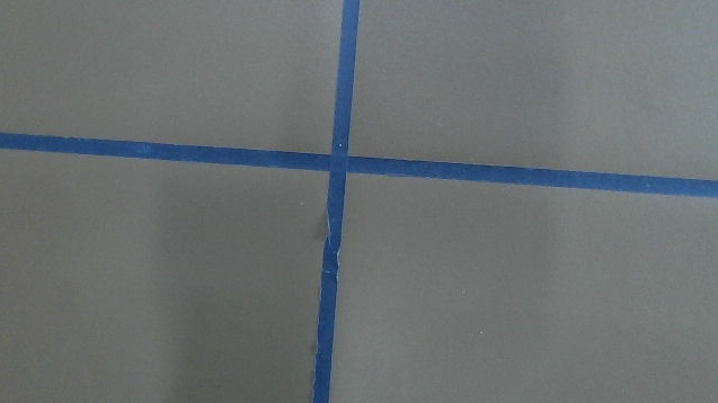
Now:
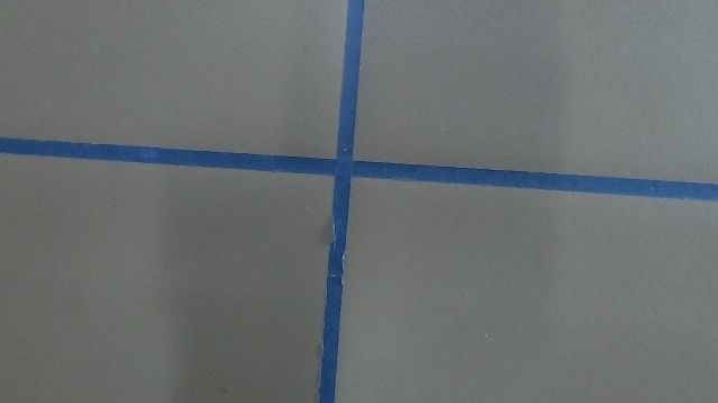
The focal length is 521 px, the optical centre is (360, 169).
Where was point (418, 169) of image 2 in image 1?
[414, 165]
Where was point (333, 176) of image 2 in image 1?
[327, 171]
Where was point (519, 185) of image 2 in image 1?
[515, 181]
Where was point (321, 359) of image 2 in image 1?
[316, 356]
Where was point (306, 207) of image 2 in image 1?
[300, 203]
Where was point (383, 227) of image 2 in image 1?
[378, 224]
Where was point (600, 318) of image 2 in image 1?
[596, 315]
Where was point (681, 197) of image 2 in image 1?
[678, 194]
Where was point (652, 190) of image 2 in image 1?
[649, 187]
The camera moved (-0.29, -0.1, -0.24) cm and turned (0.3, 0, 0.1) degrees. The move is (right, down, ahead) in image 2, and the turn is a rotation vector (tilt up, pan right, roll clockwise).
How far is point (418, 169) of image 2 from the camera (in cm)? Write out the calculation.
Match in image 1: (414, 165)
Lens distortion: small
Without the rotation = (414, 165) rotated by (-0.3, 0, -0.1) degrees = (414, 168)
Parallax in x = 414 - 418 = -4 px, too small to triangulate
Depth by eye ~ 31.4 cm
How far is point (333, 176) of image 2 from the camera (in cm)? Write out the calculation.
Match in image 1: (327, 171)
Lens distortion: small
Without the rotation = (327, 171) rotated by (-0.3, 0, -0.1) degrees = (327, 174)
Parallax in x = 327 - 333 = -6 px, too small to triangulate
Depth by eye ~ 31.6 cm
